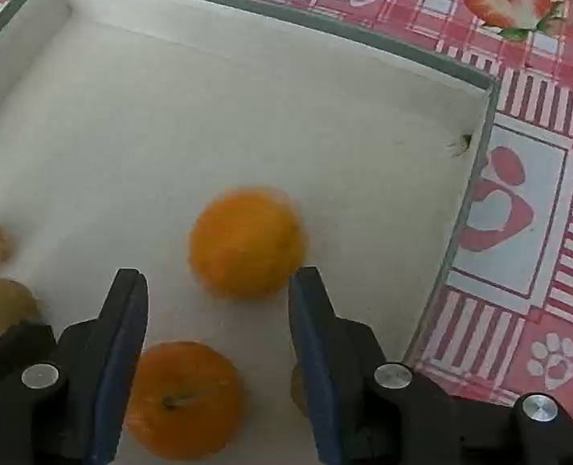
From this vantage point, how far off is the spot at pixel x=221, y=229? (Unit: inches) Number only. 5.6
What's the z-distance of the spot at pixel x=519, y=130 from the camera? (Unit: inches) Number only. 7.0
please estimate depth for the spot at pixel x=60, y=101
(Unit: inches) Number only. 7.8
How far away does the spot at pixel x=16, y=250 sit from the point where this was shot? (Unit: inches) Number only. 6.9
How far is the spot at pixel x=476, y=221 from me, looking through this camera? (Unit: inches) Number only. 6.6
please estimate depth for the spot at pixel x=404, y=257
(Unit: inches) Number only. 6.4
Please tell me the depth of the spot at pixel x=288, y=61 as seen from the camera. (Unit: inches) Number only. 7.3
